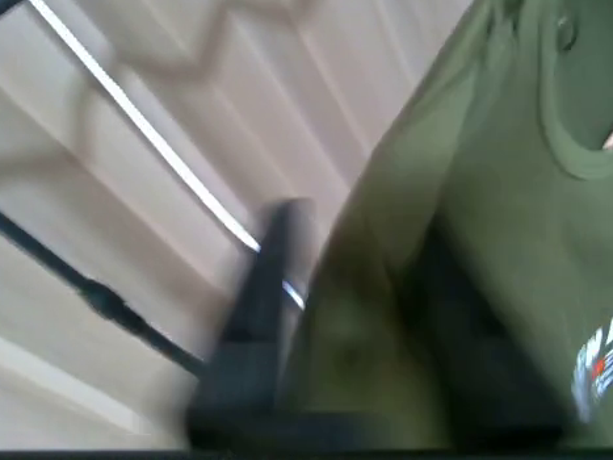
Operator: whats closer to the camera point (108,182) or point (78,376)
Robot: point (108,182)
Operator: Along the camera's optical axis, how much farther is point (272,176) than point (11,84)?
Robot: 18.1 cm
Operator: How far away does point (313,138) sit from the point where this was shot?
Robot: 67.8 cm
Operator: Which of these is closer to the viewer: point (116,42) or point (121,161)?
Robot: point (116,42)
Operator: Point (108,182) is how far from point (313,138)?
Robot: 31.4 cm
